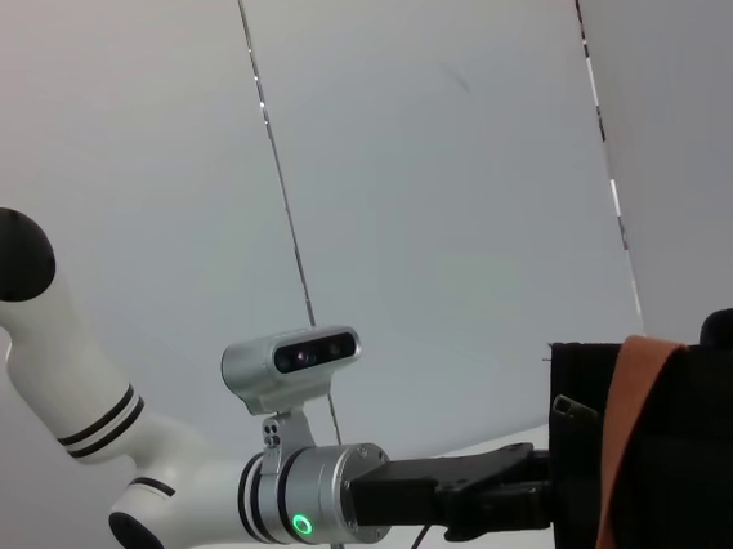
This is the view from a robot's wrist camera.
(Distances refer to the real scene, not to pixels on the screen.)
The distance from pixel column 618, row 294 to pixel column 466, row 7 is 0.398 metres.
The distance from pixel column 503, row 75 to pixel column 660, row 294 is 0.324 metres.
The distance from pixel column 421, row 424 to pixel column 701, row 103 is 0.465 metres.
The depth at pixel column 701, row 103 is 0.814 metres.
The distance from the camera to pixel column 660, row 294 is 0.943 metres.
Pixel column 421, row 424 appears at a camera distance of 0.924 metres.
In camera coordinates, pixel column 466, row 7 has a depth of 0.938 metres.
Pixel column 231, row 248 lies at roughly 0.871 metres from the camera.
